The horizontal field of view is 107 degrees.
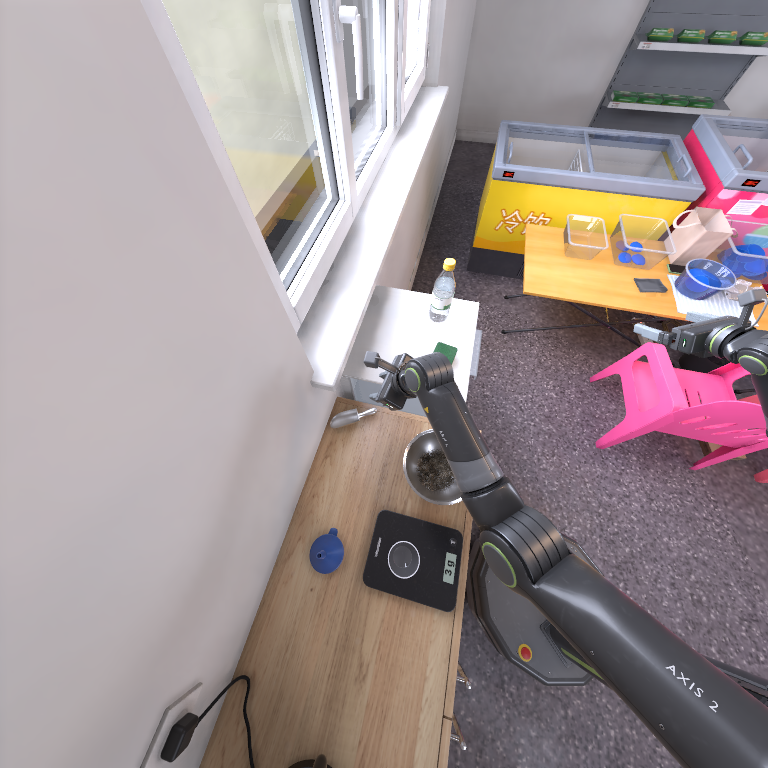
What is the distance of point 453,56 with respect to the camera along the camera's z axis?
183.0 centimetres

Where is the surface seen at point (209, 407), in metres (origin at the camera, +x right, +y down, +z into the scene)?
(-0.226, 0.030, 0.364)

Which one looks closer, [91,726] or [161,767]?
[91,726]

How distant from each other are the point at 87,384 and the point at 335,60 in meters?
0.788

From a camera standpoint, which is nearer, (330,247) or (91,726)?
(91,726)

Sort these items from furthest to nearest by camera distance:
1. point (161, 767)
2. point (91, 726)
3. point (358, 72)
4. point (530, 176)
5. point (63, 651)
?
point (530, 176)
point (358, 72)
point (161, 767)
point (91, 726)
point (63, 651)

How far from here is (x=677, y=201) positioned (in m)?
1.530

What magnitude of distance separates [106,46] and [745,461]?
2.669m

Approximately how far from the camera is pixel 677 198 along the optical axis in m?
1.513

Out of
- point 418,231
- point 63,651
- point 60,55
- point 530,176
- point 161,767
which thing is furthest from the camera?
point 418,231

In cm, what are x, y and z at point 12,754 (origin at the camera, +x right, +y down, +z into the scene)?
(-30.4, 30.4, 23.0)

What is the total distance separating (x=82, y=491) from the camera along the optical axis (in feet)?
0.785

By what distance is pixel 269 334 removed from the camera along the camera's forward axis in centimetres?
46.1

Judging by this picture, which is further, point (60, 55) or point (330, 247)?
point (330, 247)

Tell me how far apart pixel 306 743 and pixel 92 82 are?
3.214 feet

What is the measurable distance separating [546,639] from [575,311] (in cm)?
199.1

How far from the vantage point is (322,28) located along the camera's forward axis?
22.01 inches

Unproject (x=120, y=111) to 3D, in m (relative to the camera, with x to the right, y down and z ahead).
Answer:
(-0.196, -0.203, 0.209)

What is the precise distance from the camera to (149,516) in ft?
1.018

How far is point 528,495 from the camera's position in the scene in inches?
58.95

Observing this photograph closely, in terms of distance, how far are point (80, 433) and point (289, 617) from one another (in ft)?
2.119

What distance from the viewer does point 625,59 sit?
2525mm

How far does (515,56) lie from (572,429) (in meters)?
3.583
